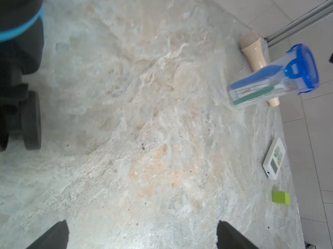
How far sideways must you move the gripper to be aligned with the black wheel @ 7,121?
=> left: 4.7 inches
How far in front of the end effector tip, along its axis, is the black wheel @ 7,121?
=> 2.9 inches
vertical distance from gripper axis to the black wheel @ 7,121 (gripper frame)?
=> up: 1.5 inches
